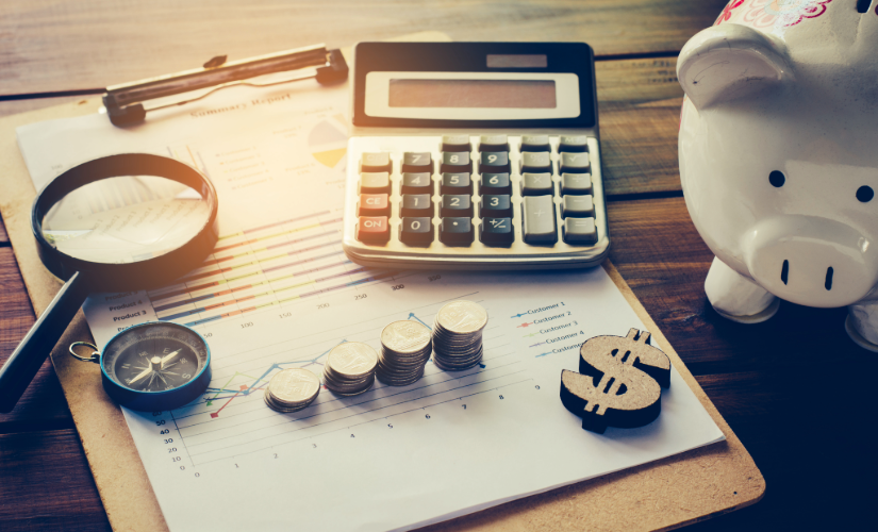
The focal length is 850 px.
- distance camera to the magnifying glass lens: 377 mm.
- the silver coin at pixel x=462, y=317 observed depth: 325 mm.
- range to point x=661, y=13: 503 mm.
